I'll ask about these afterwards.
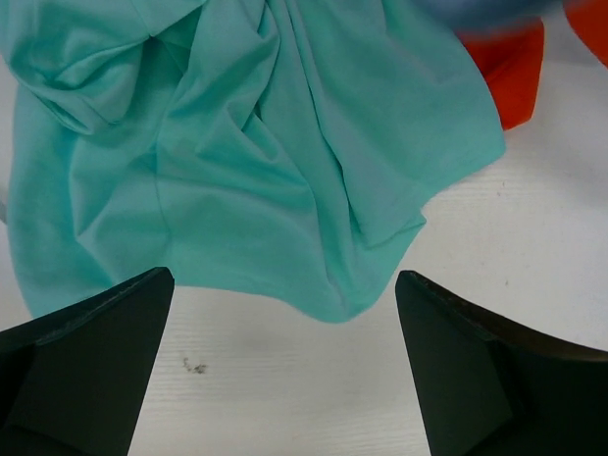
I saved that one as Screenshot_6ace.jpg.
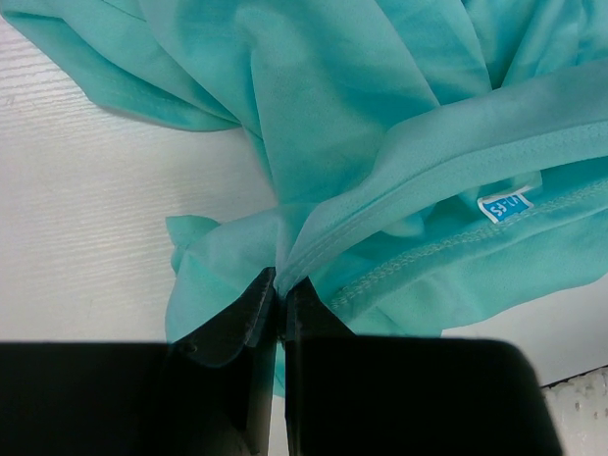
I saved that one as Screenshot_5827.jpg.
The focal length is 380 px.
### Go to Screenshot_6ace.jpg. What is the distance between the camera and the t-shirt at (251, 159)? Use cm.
23.7 cm

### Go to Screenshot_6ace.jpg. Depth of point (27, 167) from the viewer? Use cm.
22.8 cm

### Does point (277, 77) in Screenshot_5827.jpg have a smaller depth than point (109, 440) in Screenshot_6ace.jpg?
No

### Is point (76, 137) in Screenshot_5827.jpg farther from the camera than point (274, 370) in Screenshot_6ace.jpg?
No

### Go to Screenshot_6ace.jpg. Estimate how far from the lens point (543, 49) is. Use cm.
28.1 cm

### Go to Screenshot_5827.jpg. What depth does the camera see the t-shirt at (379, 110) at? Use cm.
19.7 cm

